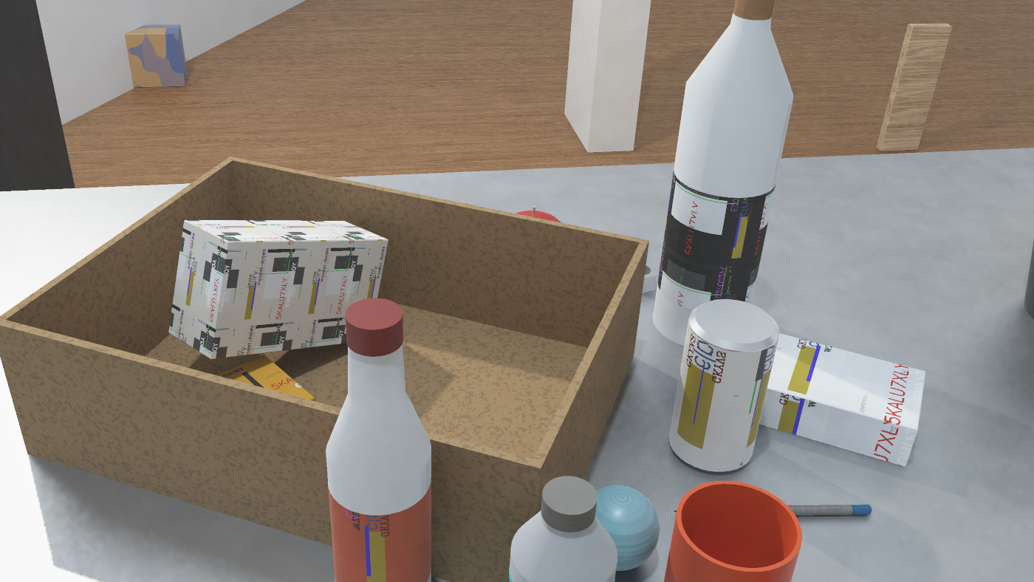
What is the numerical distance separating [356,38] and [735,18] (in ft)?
12.511

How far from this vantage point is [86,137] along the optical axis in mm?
3395

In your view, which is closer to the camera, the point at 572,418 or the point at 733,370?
the point at 572,418

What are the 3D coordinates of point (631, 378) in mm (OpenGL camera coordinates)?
(100, -76, -873)

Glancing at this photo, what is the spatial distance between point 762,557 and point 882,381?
23.0cm

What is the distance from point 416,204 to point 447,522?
334mm

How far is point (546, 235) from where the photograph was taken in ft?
2.817

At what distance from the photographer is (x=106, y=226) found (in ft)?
3.462

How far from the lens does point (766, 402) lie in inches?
32.03

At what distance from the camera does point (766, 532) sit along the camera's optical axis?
65.7 cm

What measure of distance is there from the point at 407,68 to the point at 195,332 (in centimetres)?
346.4

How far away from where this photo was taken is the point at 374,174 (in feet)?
10.673

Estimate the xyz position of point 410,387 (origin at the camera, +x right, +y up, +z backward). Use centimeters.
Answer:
(-9.0, -8.1, -84.3)

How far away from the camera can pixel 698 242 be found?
862 millimetres

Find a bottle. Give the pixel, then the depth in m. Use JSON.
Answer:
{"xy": [724, 170], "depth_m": 0.821}

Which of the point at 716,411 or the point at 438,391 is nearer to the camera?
the point at 716,411

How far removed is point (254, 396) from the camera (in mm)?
643

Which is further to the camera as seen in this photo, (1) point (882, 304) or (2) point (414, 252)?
(1) point (882, 304)
